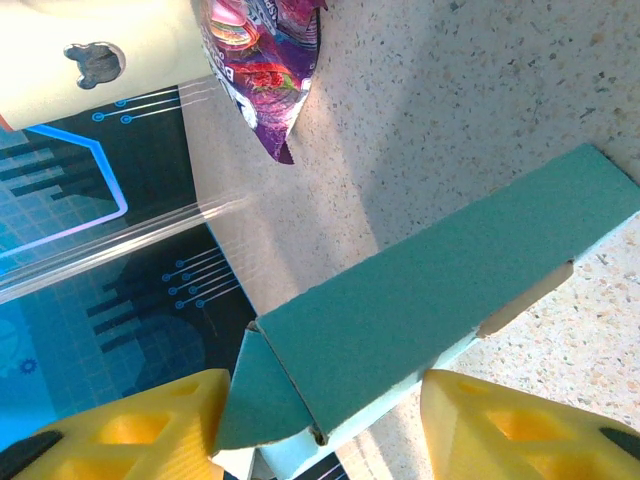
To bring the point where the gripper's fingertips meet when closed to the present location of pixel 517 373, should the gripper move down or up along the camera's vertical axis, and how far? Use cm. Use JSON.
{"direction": "down", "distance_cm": 3.6}

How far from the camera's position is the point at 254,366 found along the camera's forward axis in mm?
83

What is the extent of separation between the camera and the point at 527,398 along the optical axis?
0.073 m

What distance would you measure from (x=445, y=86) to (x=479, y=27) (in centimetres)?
2.9

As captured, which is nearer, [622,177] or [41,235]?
[622,177]

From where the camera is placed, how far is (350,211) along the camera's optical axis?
11.86 inches

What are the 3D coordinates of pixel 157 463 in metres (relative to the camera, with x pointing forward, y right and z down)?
(0.056, -0.024, 0.032)

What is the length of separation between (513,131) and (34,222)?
0.839 metres

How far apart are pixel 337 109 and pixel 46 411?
0.804 m

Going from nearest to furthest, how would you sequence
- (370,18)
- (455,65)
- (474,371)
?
(455,65) → (370,18) → (474,371)

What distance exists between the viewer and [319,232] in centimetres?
36.7

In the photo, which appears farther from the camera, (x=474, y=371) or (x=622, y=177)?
(x=474, y=371)

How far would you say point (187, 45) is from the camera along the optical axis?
33.8 centimetres

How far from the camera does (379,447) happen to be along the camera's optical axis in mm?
474

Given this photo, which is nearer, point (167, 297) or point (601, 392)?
point (601, 392)

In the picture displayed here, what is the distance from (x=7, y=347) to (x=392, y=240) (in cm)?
85.2

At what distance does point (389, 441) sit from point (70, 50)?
0.471m

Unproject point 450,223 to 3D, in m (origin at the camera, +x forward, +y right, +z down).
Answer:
(0.108, 0.036, -0.006)

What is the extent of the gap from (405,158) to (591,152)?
10.1 cm

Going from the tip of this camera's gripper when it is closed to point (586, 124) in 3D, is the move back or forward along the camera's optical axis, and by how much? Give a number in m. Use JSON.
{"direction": "forward", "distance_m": 0.040}

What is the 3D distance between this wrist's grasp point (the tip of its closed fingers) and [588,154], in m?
0.117

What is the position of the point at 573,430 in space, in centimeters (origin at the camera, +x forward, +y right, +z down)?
(6.2, 4.1, 3.0)

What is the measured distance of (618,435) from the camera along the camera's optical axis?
0.200 ft

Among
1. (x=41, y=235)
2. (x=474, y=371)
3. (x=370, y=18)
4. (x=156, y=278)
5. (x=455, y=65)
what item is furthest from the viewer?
(x=156, y=278)

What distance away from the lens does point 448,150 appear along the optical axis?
19.2 centimetres

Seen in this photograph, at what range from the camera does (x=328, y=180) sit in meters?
0.310

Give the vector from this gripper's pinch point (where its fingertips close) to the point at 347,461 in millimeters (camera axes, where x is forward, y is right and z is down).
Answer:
(563, 43, 333)
